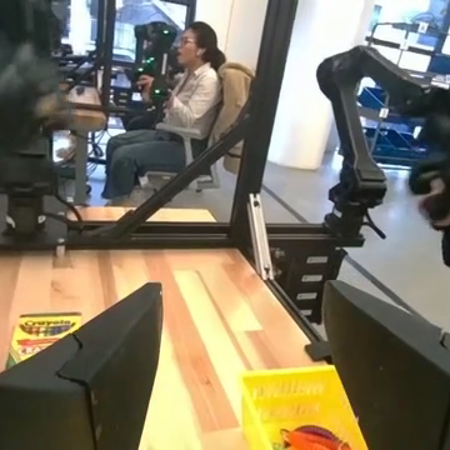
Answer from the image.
In a left-to-right scan of the image, is the yellow basket seen at (293, 398) met after or before the midpoint? Answer in JSON.
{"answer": "after"}
Which direction of camera yaw, left or right, would take the yellow basket seen at (293, 398) farther from the middle of the image? Answer in JSON.
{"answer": "left"}
